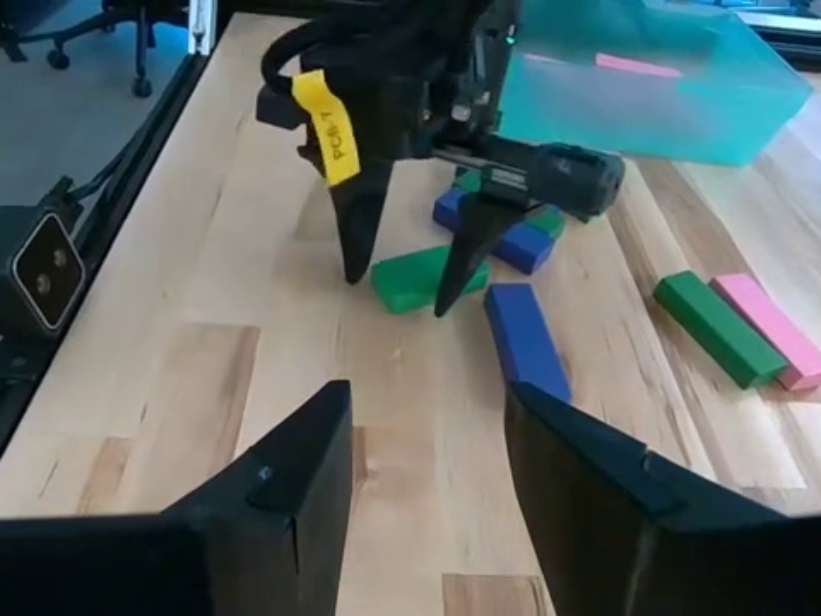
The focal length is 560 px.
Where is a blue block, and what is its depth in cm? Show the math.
Location: (522, 334)
Edges: (498, 355), (549, 335)
Size in pixels = √((549 - 498)² + (355 - 335)²) = 55 px
Physical size ≈ 2.9 cm
Depth = focal length · physical size / size in pixels = 560 · 2.9 / 55 = 29.5 cm
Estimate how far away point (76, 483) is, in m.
0.23
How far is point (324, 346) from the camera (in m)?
0.29
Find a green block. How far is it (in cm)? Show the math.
Location: (750, 360)
Edges: (667, 277), (770, 380)
Size in pixels = √((770 - 667)² + (380 - 277)²) = 146 px
Physical size ≈ 7.6 cm
Depth = focal length · physical size / size in pixels = 560 · 7.6 / 146 = 29.2 cm
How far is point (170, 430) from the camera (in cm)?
24.6
